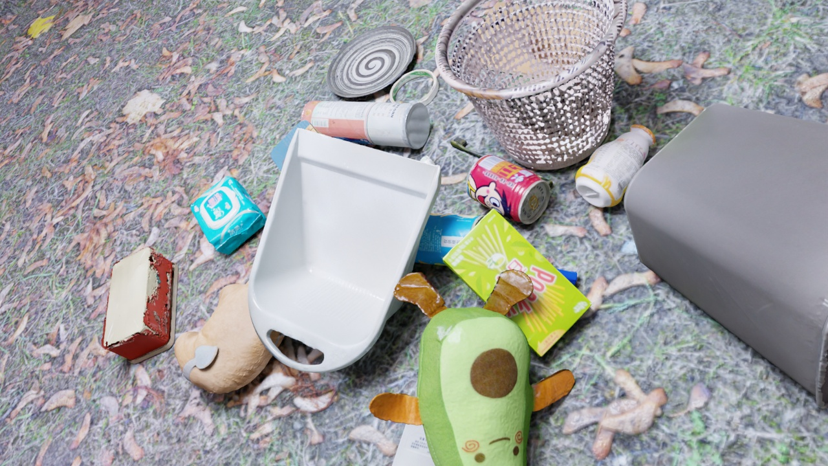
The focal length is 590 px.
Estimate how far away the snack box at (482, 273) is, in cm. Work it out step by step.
Edge pixels: (467, 233), (567, 331)
Actual span parallel to the image plane ~ 16.0 cm
Span in the image = sqrt((567 - 467)**2 + (331 - 233)**2) = 140 px
Depth = focal length * actual span / span in the image = 590 * 16.0 / 140 = 67.4 cm
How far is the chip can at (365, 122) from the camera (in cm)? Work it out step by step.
Edge pixels: (301, 119), (430, 122)
Actual span parallel to the image plane ~ 20.8 cm
Span in the image = sqrt((430 - 301)**2 + (122 - 119)**2) = 129 px
Depth = focal length * actual span / span in the image = 590 * 20.8 / 129 = 95.1 cm
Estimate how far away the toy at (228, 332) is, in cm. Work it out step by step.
Edge pixels: (219, 291), (249, 383)
Actual span parallel to the image plane ~ 13.4 cm
Span in the image = sqrt((249 - 219)**2 + (383 - 291)**2) = 97 px
Depth = focal length * actual span / span in the image = 590 * 13.4 / 97 = 81.5 cm
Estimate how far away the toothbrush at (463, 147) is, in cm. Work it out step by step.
Edge pixels: (451, 140), (553, 185)
Actual span parallel to the image plane ~ 15.9 cm
Span in the image = sqrt((553 - 451)**2 + (185 - 140)**2) = 111 px
Depth = focal length * actual span / span in the image = 590 * 15.9 / 111 = 84.5 cm
